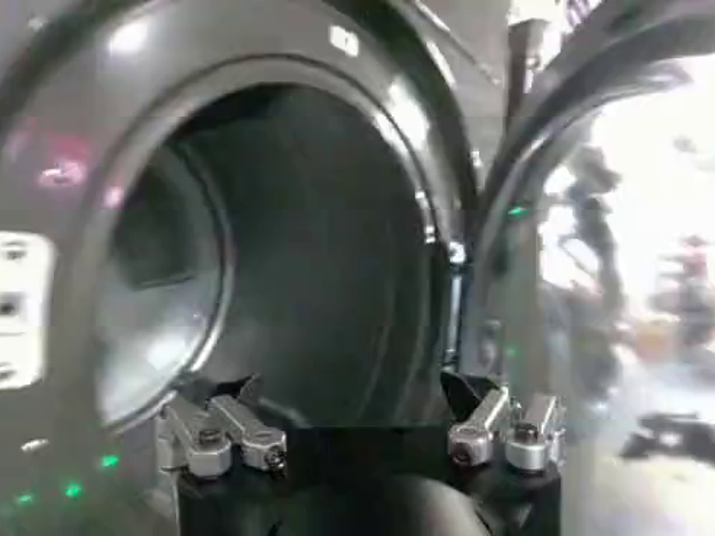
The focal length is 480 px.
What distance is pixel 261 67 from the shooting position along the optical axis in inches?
14.49

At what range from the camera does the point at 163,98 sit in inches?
12.08

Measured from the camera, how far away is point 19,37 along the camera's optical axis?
0.774 ft

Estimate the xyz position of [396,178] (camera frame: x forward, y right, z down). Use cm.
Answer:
(53.5, 4.3, -9.9)

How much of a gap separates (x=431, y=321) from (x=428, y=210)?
136mm

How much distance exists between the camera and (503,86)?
0.665 meters

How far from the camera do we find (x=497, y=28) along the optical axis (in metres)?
0.632

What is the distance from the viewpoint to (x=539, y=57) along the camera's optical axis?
2.297 feet

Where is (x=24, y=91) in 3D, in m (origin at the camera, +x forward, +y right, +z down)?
(0.240, -0.173, -0.092)

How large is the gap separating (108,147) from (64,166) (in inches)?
1.14

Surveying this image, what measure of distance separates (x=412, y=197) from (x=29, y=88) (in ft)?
1.258

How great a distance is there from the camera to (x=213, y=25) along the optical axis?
0.323 m

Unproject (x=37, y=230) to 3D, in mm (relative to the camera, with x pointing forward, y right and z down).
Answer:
(255, -177, -20)

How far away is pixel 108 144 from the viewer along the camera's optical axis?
282 mm

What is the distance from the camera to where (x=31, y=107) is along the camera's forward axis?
24.5cm

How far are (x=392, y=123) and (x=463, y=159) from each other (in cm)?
11.4
